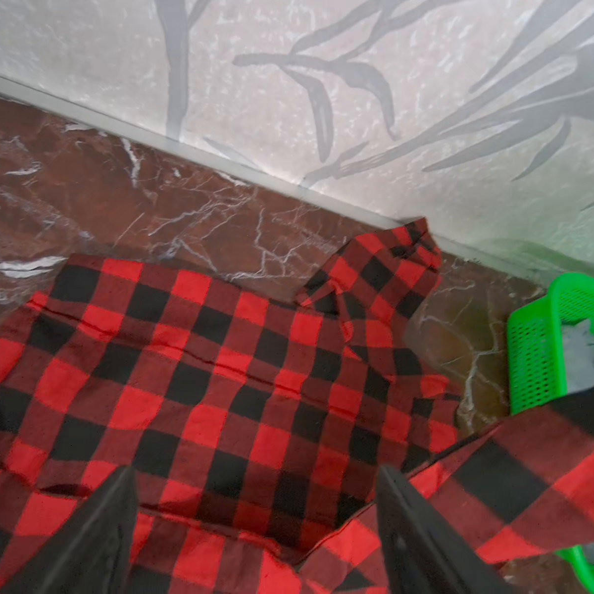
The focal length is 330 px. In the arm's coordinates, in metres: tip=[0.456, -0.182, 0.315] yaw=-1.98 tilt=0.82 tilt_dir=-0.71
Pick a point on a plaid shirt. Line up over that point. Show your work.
Plaid shirt: at (254, 401)
Where the gripper would land: (170, 429)
Gap right in the picture ≈ 0.095 m
Gap up in the picture ≈ 0.028 m
Picture right, in the arm's axes = (cos(yaw), sin(yaw)) = (cos(-1.98), sin(-1.98)) = (-0.398, -0.917)
Picture up, in the arm's axes = (-sin(yaw), cos(yaw)) = (0.917, -0.398)
Move = gap right × picture right + gap up × picture up = 0.095 × (-0.398, -0.917) + 0.028 × (0.917, -0.398) = (-0.012, -0.098) m
Target = tip + move = (0.456, -0.182) + (-0.012, -0.098) = (0.444, -0.280) m
Length of the move = √((-0.012)² + (-0.098)²) = 0.099 m
Lined up before moving (within 0.02 m)? 0.099 ≥ 0.02, so no
